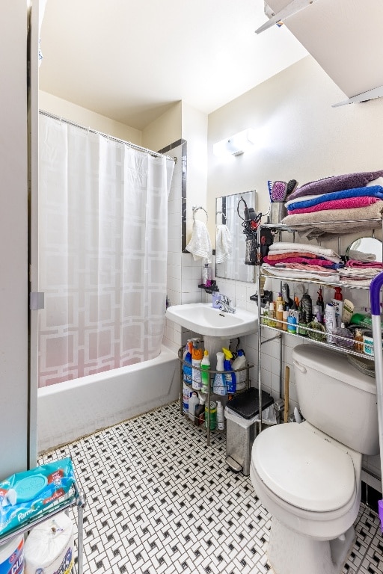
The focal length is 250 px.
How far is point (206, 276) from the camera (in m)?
2.199
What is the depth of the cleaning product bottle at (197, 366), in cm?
185.6
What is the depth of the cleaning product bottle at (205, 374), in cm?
179.2
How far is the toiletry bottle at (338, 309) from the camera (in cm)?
126.3
